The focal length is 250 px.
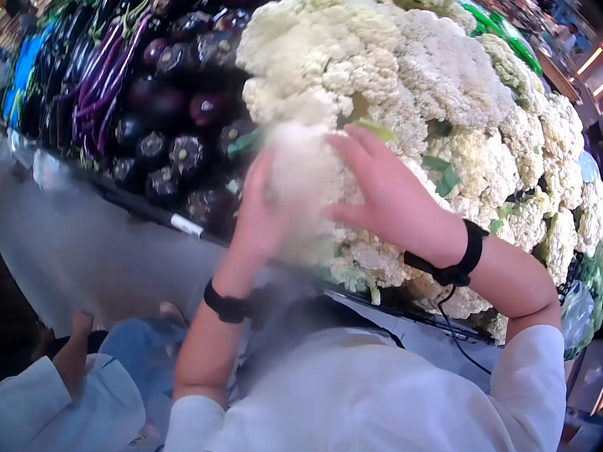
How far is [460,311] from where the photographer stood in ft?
1.168

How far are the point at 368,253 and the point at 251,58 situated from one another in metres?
0.342

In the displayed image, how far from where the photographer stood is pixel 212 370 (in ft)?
0.907

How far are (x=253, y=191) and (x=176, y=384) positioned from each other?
0.963 feet

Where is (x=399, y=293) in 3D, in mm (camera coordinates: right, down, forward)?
(218, 147, 501)

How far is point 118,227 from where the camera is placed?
41.11 inches

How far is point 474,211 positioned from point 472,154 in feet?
0.327

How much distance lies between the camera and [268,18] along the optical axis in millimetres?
234

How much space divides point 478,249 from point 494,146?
291mm

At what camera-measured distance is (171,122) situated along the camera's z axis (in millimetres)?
434

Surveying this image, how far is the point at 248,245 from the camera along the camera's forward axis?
0.951 ft

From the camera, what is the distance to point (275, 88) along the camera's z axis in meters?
0.289

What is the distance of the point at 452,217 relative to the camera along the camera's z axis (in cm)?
20.7

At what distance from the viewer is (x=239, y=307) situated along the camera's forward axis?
0.946 ft

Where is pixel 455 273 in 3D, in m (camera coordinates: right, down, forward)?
(0.154, 0.047, 0.209)

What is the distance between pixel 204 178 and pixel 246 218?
9.73 inches

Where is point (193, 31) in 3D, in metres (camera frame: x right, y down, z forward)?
(-0.223, -0.419, 0.368)
